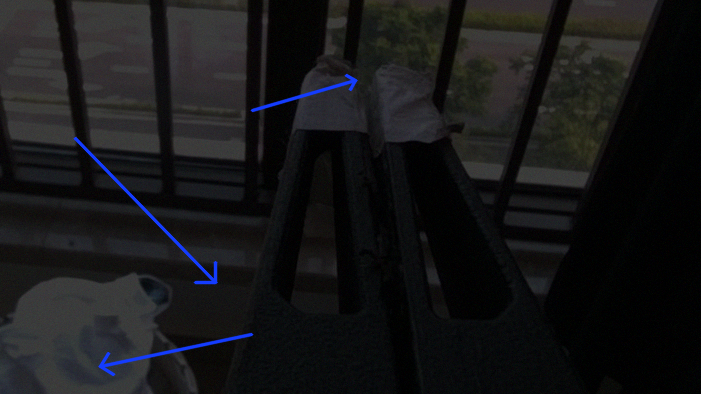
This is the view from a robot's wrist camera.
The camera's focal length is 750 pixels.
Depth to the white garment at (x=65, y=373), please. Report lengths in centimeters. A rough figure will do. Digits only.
82
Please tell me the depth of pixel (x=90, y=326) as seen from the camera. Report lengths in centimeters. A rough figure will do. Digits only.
86
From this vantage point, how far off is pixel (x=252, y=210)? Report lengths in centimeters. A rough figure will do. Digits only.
128
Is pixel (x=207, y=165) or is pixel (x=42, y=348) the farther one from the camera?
pixel (x=207, y=165)
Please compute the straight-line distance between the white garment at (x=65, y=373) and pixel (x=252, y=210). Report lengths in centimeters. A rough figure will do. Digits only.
51
